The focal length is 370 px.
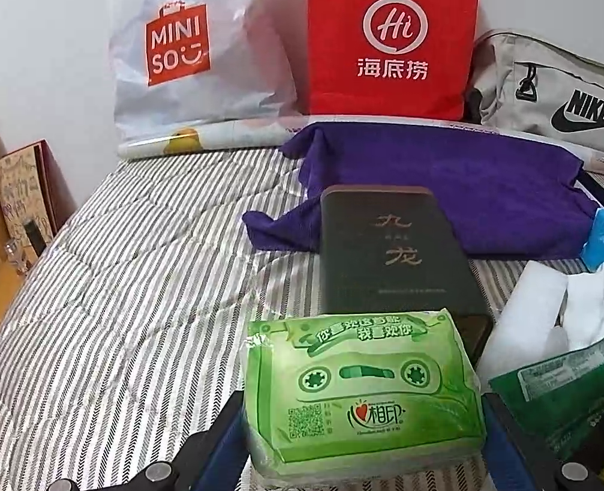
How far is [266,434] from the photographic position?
0.090 meters

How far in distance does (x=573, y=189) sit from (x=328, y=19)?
379mm

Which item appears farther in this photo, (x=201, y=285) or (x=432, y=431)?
(x=201, y=285)

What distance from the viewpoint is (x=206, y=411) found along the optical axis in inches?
7.25

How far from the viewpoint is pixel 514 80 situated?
1.457 feet

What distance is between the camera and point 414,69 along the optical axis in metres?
0.456

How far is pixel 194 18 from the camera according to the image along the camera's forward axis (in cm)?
37.3

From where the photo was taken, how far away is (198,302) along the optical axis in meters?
0.253

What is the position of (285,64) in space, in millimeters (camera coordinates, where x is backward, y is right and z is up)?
(-470, -32, 252)

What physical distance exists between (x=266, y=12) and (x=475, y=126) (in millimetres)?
311

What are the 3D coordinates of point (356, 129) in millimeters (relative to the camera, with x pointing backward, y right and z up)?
(-417, 60, 137)

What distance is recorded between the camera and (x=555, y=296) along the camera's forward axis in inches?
6.67

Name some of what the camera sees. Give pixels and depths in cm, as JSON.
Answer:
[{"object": "dark box", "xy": [396, 251], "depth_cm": 18.3}, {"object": "purple cloth", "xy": [462, 179], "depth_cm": 37.2}, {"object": "red bag", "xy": [393, 35], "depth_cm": 42.9}, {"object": "green pack", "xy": [359, 395], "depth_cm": 9.6}]

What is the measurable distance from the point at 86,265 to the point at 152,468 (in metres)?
0.286

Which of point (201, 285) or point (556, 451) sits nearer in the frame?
point (556, 451)

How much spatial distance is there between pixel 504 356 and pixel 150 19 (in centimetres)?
51.0

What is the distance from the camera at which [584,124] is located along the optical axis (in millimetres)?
420

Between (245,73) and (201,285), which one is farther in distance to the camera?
(245,73)
